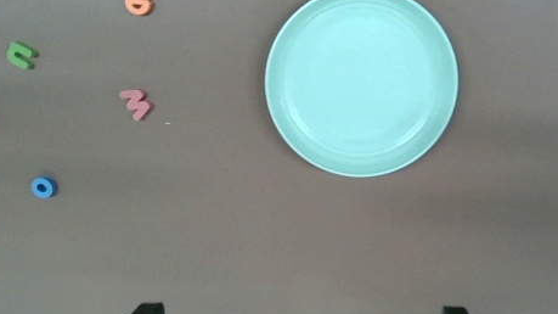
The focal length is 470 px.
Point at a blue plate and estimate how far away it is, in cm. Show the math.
Pixel: (361, 71)
Endpoints: (265, 81), (457, 81)
Size in the image = 457 - 265 = 192 px
True size: about 19.8 cm
Depth = focal length * true size / size in the image = 470 * 19.8 / 192 = 48.5 cm
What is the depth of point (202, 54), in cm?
50.5
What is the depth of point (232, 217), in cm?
55.8
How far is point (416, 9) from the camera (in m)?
0.462
